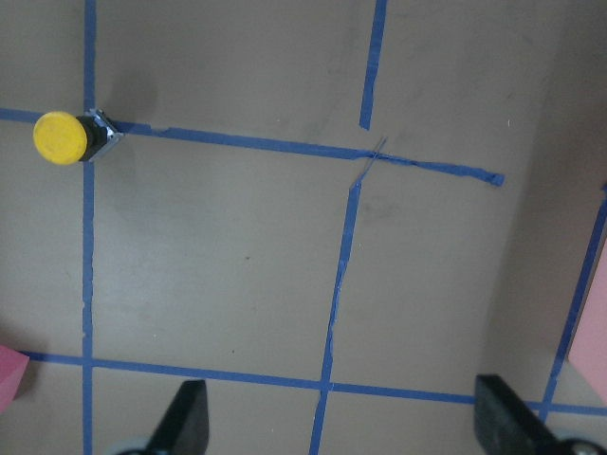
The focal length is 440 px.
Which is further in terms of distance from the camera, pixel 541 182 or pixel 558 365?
pixel 558 365

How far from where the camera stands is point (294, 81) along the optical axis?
0.384m

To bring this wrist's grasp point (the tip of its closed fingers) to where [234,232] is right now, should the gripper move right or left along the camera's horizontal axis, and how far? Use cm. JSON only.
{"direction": "left", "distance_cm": 7.9}

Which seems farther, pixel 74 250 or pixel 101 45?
pixel 74 250

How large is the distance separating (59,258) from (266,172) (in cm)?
21.7

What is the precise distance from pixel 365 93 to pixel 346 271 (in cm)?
16.7

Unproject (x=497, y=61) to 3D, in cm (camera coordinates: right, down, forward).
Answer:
(16.7, -14.6, 38.2)

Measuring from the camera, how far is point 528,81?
15.20 inches

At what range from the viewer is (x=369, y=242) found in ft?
1.384

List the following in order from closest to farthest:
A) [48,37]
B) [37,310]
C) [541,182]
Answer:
[48,37], [541,182], [37,310]

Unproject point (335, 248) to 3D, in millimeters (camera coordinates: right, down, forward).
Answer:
(29, 19, 423)

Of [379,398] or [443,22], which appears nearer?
[443,22]

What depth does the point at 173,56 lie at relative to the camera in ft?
1.239

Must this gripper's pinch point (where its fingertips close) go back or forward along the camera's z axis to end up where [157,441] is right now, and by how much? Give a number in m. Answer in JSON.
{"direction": "back", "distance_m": 0.050}

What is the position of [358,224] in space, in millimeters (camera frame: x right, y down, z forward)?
(51, -4, 417)

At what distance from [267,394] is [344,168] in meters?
0.249

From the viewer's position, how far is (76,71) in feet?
1.247

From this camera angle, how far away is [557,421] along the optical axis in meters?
0.474

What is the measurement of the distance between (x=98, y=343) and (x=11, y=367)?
0.078m

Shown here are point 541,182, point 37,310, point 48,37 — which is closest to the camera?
point 48,37

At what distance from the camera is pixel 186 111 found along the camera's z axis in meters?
0.390

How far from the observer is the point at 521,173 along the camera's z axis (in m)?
0.407

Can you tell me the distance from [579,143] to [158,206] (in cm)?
39.1

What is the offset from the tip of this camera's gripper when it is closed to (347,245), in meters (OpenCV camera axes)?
(0.029, -0.042, 0.262)

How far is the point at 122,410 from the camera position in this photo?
0.465m

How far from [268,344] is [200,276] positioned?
3.88 inches

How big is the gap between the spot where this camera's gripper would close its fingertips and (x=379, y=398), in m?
0.334
